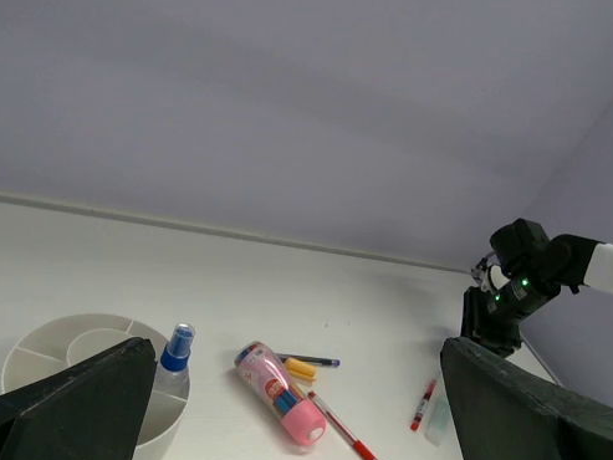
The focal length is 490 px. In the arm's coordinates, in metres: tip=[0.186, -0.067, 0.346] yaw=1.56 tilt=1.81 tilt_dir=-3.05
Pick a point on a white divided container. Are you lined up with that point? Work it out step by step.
White divided container: at (34, 357)
Where the gripper would land, going straight down: below the picture
Offset right in the picture ≈ -0.139 m
Offset up in the picture ≈ 0.178 m
Picture right, in the arm's axes = (cos(yaw), sin(yaw)) = (cos(1.56), sin(1.56)) = (0.011, 1.000)
Picture up, in the arm's axes = (-sin(yaw), cos(yaw)) = (-1.000, 0.011)
Move = offset right × picture right + offset up × picture up = -0.139 × (0.011, 1.000) + 0.178 × (-1.000, 0.011) = (-0.180, -0.137) m
Target = tip + move = (0.186, -0.067) + (-0.180, -0.137) = (0.006, -0.204) m
Distance to move = √((-0.180)² + (-0.137)²) = 0.226 m
Lined up (within 0.02 m)? 0.226 ≥ 0.02, so no
